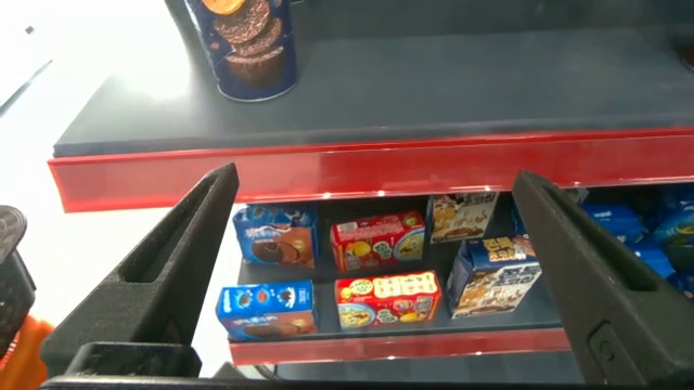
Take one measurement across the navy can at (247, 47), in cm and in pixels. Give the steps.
Actual size ≈ 6.1 cm
Endpoints: (206, 51), (293, 44)
Size in pixels = √((293 - 206)² + (51 - 44)²) = 87 px
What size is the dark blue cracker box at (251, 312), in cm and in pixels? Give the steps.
Actual size ≈ 13.3 cm
Endpoints: (217, 315), (314, 307)
Size in pixels = √((314 - 217)² + (315 - 307)²) = 97 px
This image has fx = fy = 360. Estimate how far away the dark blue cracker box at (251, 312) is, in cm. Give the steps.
Depth = focal length · actual size / size in pixels = 360 · 13.3 / 97 = 49.4 cm
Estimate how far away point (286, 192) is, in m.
0.248
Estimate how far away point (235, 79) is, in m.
0.254
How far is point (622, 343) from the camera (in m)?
0.072
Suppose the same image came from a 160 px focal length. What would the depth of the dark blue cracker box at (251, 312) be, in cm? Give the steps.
Depth = focal length · actual size / size in pixels = 160 · 13.3 / 97 = 21.9 cm
